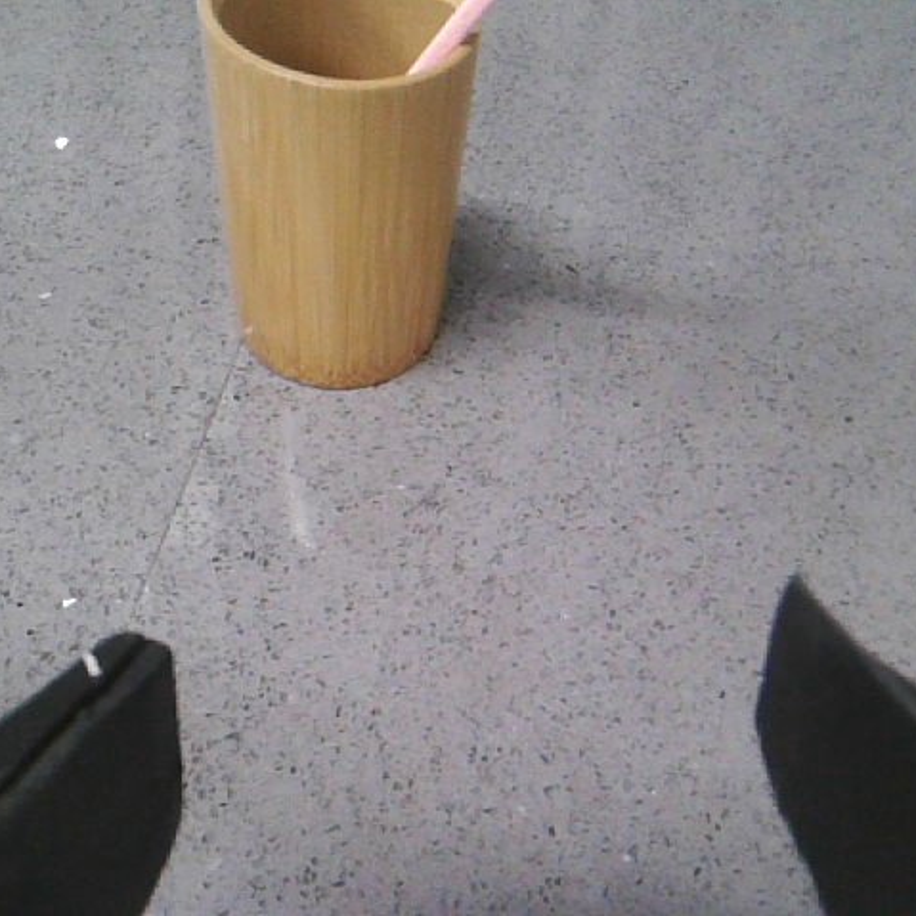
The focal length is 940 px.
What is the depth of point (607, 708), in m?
0.294
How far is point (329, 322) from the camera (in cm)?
32.6
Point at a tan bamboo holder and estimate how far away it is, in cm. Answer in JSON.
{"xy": [339, 146], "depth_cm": 26.6}
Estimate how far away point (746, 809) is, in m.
0.279
